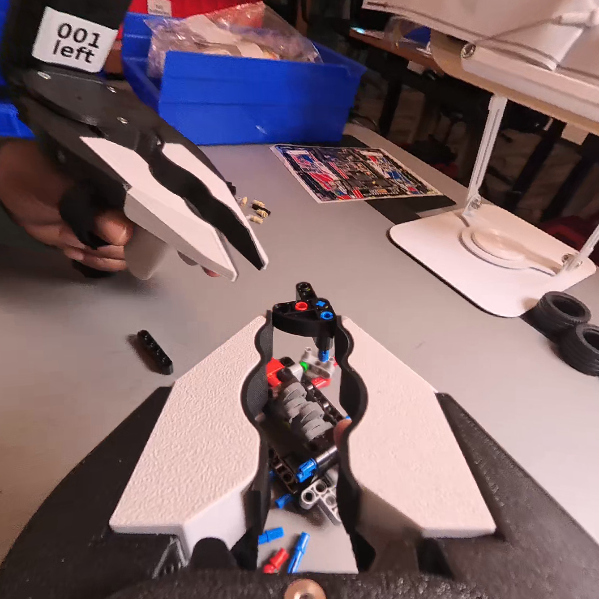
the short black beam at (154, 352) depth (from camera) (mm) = 236
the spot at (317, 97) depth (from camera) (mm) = 562
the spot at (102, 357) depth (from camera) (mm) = 237
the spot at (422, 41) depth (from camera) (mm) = 2134
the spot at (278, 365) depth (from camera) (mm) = 221
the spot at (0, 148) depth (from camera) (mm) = 240
